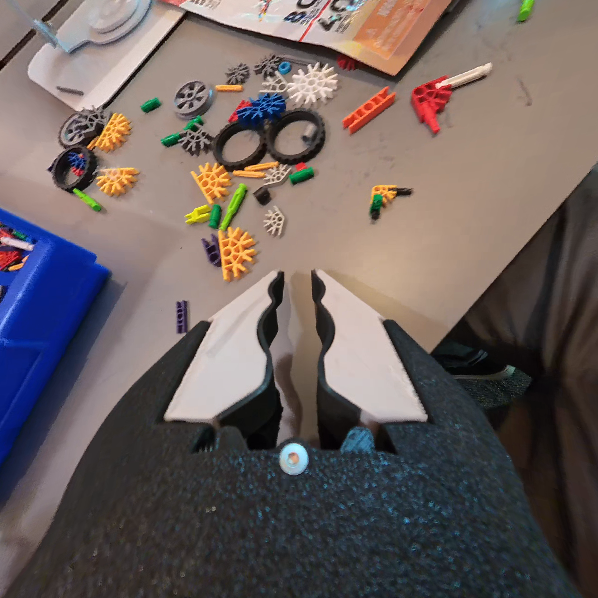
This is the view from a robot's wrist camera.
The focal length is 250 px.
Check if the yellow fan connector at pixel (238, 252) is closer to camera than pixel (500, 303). yes
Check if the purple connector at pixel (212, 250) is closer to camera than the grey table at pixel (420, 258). no
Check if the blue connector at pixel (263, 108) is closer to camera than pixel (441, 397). no
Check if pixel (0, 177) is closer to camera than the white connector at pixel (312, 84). no
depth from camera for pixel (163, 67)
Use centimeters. 24.5 cm
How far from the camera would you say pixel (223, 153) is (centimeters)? 20.0 cm
